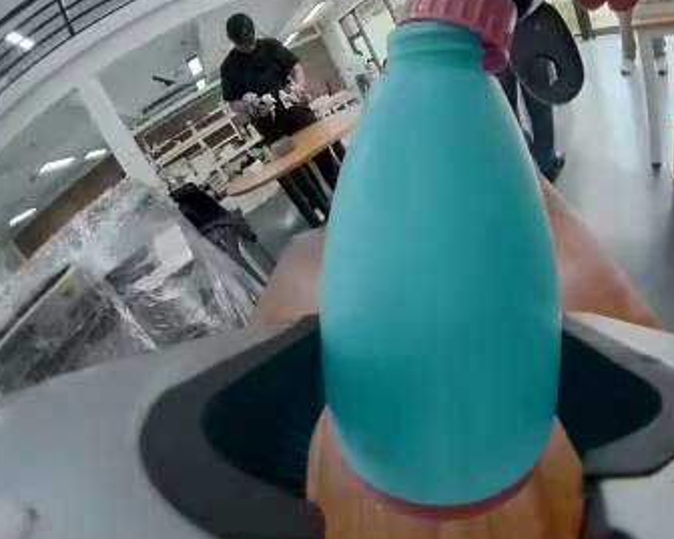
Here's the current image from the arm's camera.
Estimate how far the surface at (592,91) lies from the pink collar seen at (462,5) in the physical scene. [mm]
2823 mm.
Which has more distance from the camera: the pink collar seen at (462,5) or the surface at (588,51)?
The surface at (588,51).
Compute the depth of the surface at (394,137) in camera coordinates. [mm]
57 mm.
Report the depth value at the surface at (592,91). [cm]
155.6 cm.
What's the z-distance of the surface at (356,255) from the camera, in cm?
6.7 cm.
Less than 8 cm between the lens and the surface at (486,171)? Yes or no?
Yes.
